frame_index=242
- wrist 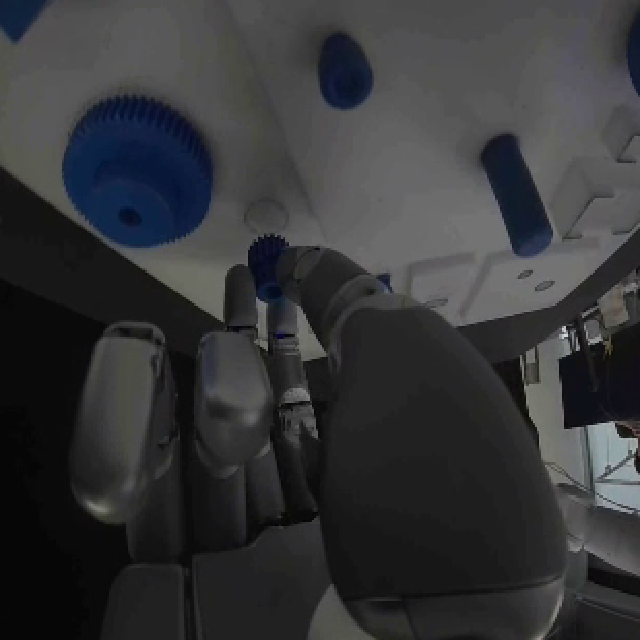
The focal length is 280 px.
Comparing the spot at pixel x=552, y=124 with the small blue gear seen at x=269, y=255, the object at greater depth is the small blue gear seen at x=269, y=255.
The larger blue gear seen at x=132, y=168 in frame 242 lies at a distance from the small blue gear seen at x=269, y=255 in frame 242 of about 7.3 centimetres.
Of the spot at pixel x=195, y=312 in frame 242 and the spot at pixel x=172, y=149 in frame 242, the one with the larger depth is the spot at pixel x=195, y=312 in frame 242.
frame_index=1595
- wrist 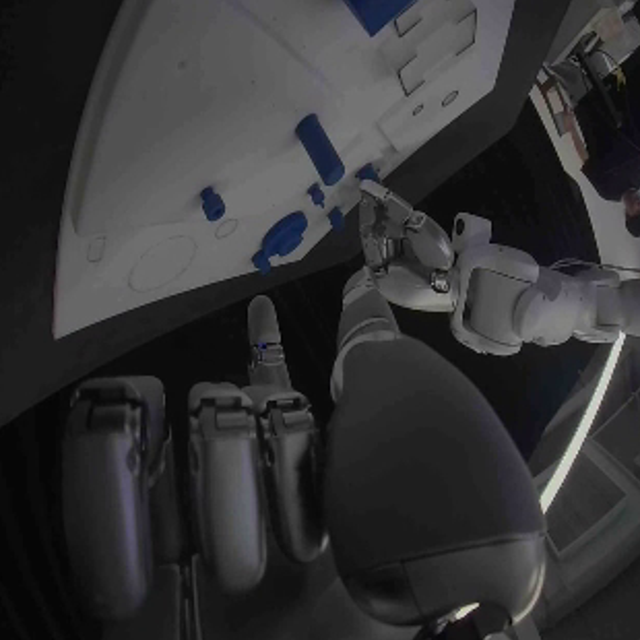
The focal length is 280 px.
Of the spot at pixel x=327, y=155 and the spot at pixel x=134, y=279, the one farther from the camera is the spot at pixel x=134, y=279.
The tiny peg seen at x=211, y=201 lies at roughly 15.8 centimetres from the camera.
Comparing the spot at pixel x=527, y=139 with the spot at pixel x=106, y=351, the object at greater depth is the spot at pixel x=527, y=139.
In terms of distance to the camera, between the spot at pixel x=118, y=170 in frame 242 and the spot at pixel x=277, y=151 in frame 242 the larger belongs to the spot at pixel x=277, y=151 in frame 242.
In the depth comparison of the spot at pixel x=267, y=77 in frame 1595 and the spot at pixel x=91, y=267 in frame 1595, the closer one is the spot at pixel x=267, y=77 in frame 1595.
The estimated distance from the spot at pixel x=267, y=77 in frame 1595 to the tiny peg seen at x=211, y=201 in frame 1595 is 6.7 centimetres.
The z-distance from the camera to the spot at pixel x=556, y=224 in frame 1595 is 130.3 centimetres.
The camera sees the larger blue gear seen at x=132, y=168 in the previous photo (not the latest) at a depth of 7.9 centimetres.
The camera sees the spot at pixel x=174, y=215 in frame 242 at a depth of 9.8 centimetres.
